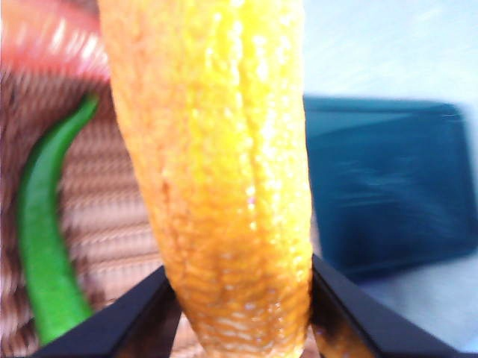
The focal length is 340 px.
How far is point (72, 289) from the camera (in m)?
0.18
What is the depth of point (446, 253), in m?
0.34
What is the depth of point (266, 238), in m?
0.08
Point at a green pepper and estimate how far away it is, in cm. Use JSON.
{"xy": [48, 254], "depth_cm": 18.3}
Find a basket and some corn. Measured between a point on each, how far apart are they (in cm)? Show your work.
Basket: pixel (113, 224), depth ~ 21.8 cm
Corn: pixel (225, 171), depth ~ 7.3 cm
Difference across the image ~ 8.6 cm
Depth difference = 21.8 - 7.3 = 14.5 cm
Straight-line distance = sqrt(difference across the image**2 + depth difference**2) = sqrt(8.6**2 + 14.5**2) = 16.9 cm
